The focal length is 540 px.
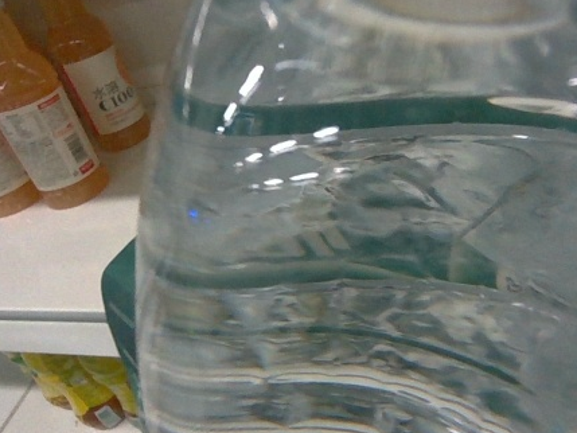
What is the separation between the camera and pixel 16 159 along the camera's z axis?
0.52 metres

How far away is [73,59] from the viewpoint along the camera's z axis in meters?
0.53

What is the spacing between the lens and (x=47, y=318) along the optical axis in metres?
0.41

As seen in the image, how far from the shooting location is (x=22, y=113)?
0.46 m

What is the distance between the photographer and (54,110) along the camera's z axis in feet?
1.56

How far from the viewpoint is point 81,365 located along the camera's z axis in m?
0.62

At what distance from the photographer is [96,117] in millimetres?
558

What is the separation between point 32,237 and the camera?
493mm
